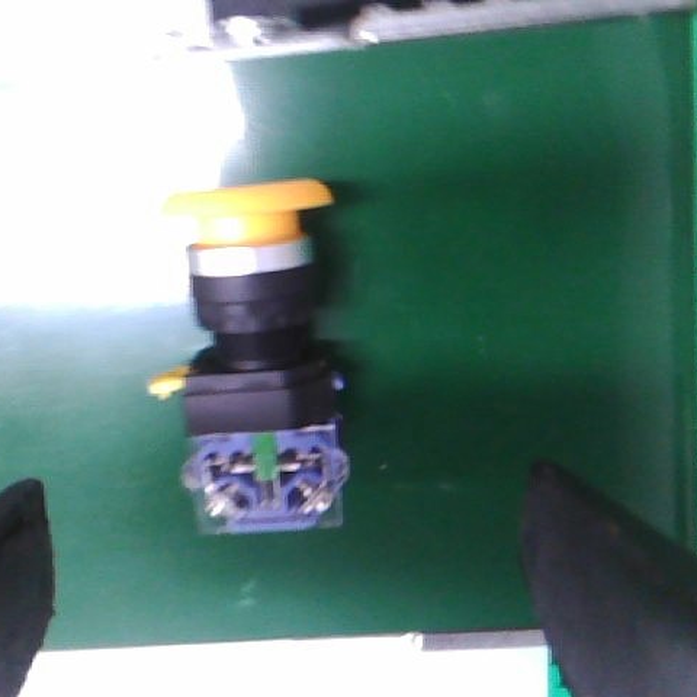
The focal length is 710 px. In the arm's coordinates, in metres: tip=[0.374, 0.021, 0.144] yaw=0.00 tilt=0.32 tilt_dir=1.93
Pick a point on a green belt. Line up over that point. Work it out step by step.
Green belt: pixel (516, 291)
Where the gripper would land: (317, 447)
Offset right in the image ≈ 0.051 m
Offset up in the image ≈ 0.036 m
Image right, in the arm's axes = (cos(yaw), sin(yaw)) = (cos(0.00), sin(0.00)) = (1.000, 0.000)
Image up, in the arm's axes = (-sin(yaw), cos(yaw)) = (0.000, 1.000)
Move = offset right × image right + offset up × image up = 0.051 × (1.000, 0.000) + 0.036 × (0.000, 1.000) = (0.051, 0.036) m
Goal = tip + move = (0.374, 0.021) + (0.051, 0.036) = (0.425, 0.057) m
Distance to move = √(0.051² + 0.036²) = 0.062 m
Lined up already (within 0.02 m)? 0.062 ≥ 0.02, so no
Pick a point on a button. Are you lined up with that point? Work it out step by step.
Button: pixel (256, 378)
Where the gripper would land: (317, 447)
Offset right in the image ≈ -0.013 m
Offset up in the image ≈ 0.018 m
Image right, in the arm's axes = (cos(yaw), sin(yaw)) = (cos(0.00), sin(0.00)) = (1.000, 0.000)
Image up, in the arm's axes = (-sin(yaw), cos(yaw)) = (0.000, 1.000)
Move = offset right × image right + offset up × image up = -0.013 × (1.000, 0.000) + 0.018 × (0.000, 1.000) = (-0.013, 0.018) m
Goal = tip + move = (0.374, 0.021) + (-0.013, 0.018) = (0.361, 0.039) m
Distance to move = √((-0.013)² + 0.018²) = 0.022 m
Lined up (within 0.02 m)? 0.022 ≥ 0.02, so no
